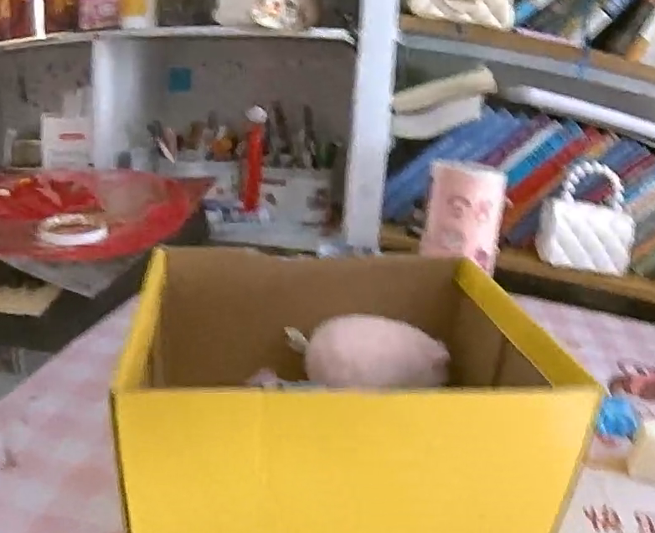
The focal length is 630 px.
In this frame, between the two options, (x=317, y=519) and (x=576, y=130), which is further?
(x=576, y=130)

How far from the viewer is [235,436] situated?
0.264 metres

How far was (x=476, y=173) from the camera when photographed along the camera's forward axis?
650 millimetres

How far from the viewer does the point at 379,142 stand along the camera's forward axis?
775 millimetres

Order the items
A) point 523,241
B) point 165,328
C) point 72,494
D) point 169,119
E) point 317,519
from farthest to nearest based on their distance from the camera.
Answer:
1. point 169,119
2. point 523,241
3. point 165,328
4. point 72,494
5. point 317,519

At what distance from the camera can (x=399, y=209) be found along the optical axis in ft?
2.784

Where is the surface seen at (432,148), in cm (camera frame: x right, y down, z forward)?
(14.3, -16.5, 84.5)

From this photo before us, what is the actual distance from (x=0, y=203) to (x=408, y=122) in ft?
1.811

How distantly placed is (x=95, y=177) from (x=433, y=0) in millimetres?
527

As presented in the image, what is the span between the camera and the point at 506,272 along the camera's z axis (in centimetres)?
80.7

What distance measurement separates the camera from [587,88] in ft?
2.706

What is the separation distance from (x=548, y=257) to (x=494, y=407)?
54.5 centimetres

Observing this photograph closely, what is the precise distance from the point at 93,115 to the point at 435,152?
0.506 m

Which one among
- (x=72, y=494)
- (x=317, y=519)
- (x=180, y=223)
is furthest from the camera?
(x=180, y=223)

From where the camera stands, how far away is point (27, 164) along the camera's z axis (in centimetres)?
105.0

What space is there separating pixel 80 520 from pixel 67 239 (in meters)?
0.409

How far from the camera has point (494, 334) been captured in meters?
0.418

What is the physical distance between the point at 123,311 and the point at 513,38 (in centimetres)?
55.9

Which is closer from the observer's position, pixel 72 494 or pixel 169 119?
pixel 72 494

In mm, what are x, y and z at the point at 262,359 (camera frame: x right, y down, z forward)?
(-51, 72, 483)

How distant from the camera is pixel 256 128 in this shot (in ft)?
2.593

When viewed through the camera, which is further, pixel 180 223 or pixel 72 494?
pixel 180 223

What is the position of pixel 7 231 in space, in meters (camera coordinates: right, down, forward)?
(-0.377, -0.057, 0.682)
